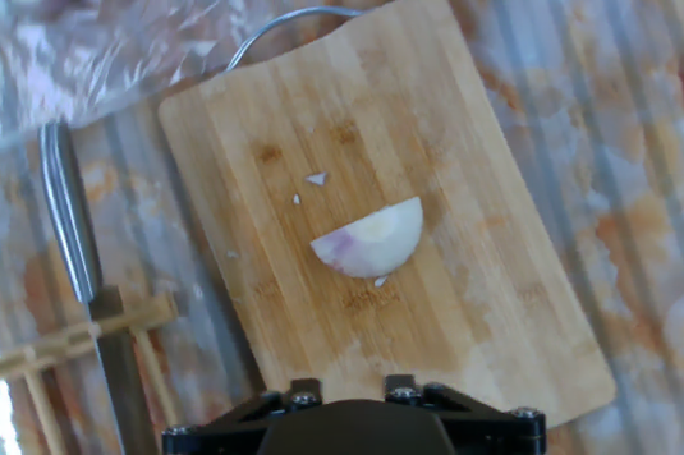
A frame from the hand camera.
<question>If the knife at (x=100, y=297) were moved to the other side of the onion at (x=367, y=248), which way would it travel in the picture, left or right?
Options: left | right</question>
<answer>right</answer>
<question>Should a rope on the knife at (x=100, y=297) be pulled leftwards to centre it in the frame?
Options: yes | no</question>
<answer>no</answer>
